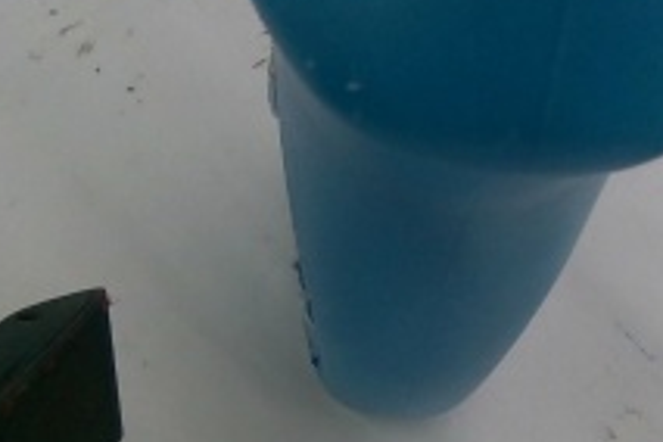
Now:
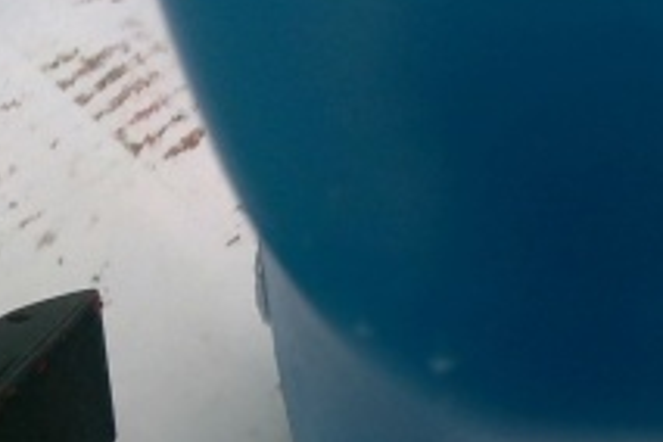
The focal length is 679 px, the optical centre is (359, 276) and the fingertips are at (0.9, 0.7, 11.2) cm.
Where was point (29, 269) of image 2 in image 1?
[69, 76]
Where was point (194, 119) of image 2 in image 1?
out of view
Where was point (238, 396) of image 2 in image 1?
[255, 206]
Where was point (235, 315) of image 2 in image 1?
[257, 134]
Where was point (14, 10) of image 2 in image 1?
out of view
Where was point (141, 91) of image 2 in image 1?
out of view
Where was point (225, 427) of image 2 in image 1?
[242, 231]
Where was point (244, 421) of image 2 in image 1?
[259, 228]
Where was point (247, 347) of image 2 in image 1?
[266, 161]
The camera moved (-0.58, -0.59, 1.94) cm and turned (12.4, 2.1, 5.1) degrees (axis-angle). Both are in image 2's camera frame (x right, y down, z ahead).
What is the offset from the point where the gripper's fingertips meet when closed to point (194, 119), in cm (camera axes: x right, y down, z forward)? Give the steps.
In image 1: out of view, so can't triangulate
Depth by eye ≈ 23.3 cm
Right of the camera = (x - centre x) · depth / focal length = (194 - 359) · 23.3 / 679 = -5.7 cm
Down from the camera = (y - centre y) · depth / focal length = (119 - 276) · 23.3 / 679 = -5.4 cm
From the fingertips = (right, down, depth) - fingertips = (-5.7, -5.4, 23.3) - (0.9, 0.7, 11.2) = (-6.6, -6.1, 12.1) cm
Between the fingers? no
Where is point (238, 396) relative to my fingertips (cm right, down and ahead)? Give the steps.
In image 1: (255, 206)
Lens distortion: small
Without the rotation = (255, 206) rotated by (-12.4, -2.1, -5.1) degrees = (230, 364)
Parallax in y = 364 - 396 = -32 px
Pixels from centre = 364 - 276 = 88 px
Depth = (focal length · move down - pixels from centre · move ahead) / parallax = (679 · (-0.59) - 88 · 1.94) / (-32) = (-400.61 - 170.72) / (-32) = -571.33 / (-32) = 17.9 cm
Right of the camera = (x - centre x) · depth / focal length = (238 - 359) · 17.9 / 679 = -3.2 cm
Down from the camera = (y - centre y) · depth / focal length = (396 - 276) · 17.9 / 679 = 3.2 cm
From the fingertips = (right, down, depth) - fingertips = (-3.2, 3.2, 17.9) - (0.9, 0.7, 11.2) = (-4.1, 2.5, 6.7) cm
Between the fingers? no
